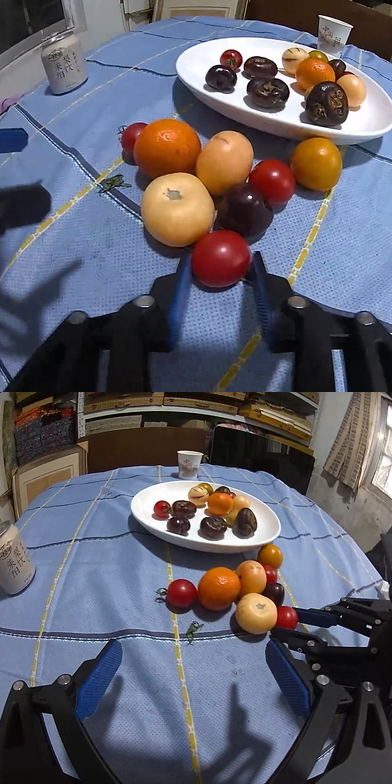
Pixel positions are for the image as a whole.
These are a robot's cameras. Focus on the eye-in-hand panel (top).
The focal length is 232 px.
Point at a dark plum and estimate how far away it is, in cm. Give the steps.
Pixel: (244, 210)
Opposite edges: (219, 201), (272, 220)
Span in pixels = sqrt((272 - 219)^2 + (220 - 201)^2) = 56 px
True span: about 3.2 cm
Depth = focal length * true span / span in pixels = 232 * 3.2 / 56 = 13.3 cm
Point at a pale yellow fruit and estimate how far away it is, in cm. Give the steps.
Pixel: (177, 208)
Opposite edges: (166, 174), (188, 245)
Span in pixels = sqrt((188 - 166)^2 + (245 - 174)^2) = 74 px
True span: about 4.1 cm
Depth = focal length * true span / span in pixels = 232 * 4.1 / 74 = 12.9 cm
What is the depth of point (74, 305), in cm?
10.9
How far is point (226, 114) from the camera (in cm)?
17.9
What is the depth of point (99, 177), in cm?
16.7
